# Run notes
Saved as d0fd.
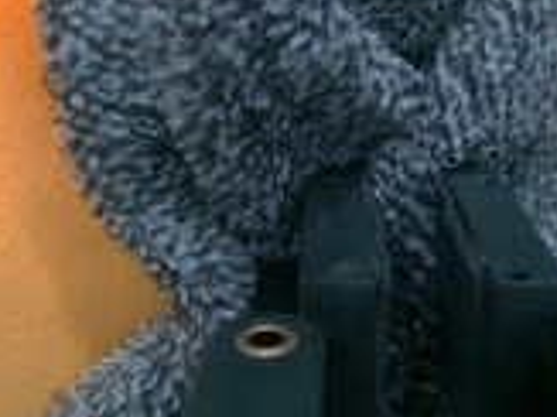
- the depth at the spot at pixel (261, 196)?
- Approx. 9.1 centimetres
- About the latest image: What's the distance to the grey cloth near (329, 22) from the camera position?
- Approx. 8.5 centimetres
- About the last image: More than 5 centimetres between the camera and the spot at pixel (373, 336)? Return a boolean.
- True
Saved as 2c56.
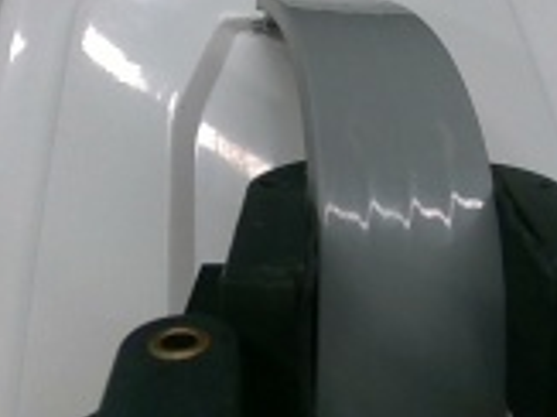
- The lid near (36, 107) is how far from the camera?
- Approx. 21.2 centimetres
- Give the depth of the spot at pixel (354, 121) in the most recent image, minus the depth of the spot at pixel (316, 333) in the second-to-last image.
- 3.2 centimetres
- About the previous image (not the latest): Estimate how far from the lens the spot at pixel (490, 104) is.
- Approx. 9.7 centimetres
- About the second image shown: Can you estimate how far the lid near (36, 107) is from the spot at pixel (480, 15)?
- Approx. 13.5 centimetres
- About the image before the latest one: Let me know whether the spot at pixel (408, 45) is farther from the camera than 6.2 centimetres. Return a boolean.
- True
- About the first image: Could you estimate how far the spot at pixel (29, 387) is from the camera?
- Approx. 10.0 centimetres
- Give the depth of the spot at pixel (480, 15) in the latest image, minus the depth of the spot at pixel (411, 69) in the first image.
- 13.0 centimetres
